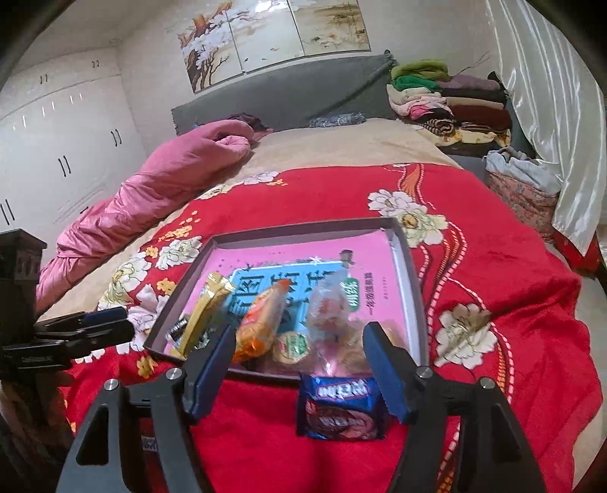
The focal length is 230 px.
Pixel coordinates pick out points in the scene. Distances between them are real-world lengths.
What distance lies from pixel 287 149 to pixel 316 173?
1.697 feet

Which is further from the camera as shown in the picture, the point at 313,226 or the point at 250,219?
the point at 250,219

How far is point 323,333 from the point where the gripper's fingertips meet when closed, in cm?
7.1

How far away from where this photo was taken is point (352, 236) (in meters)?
0.332

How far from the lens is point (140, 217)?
0.623 m

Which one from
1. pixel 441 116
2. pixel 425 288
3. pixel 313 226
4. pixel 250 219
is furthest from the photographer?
pixel 441 116

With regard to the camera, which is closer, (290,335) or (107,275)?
(290,335)

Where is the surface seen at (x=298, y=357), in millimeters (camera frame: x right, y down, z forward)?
(-2, 79, 190)

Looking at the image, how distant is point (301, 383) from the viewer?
0.518 feet

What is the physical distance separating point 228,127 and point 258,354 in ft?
4.285

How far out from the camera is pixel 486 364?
15.0 cm

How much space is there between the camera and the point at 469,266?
220 millimetres

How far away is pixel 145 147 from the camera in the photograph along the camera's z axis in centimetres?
211.6

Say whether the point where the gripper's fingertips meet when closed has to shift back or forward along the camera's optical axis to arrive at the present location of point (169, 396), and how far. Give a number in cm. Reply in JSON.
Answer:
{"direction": "back", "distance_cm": 6.8}

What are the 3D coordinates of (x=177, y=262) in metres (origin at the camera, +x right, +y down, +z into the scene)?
(-0.214, -0.004, 0.363)

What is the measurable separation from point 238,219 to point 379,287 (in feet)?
1.118

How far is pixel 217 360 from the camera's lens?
3.58 inches

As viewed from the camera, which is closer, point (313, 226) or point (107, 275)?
point (313, 226)

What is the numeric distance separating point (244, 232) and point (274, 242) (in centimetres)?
5.4

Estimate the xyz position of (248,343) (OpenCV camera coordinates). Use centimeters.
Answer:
(-4.3, 6.4, 18.1)

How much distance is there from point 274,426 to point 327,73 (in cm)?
218.2

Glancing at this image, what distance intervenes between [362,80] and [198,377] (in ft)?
7.010

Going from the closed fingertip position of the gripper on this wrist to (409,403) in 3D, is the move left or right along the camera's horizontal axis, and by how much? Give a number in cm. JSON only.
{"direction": "right", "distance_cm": 3.6}

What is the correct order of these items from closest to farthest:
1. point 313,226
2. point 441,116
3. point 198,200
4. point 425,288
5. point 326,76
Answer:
point 425,288 < point 313,226 < point 198,200 < point 441,116 < point 326,76

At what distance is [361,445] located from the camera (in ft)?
0.455

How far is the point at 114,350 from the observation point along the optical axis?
257 mm

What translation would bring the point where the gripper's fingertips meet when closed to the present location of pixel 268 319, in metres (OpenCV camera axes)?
(-0.030, 0.011, 0.073)
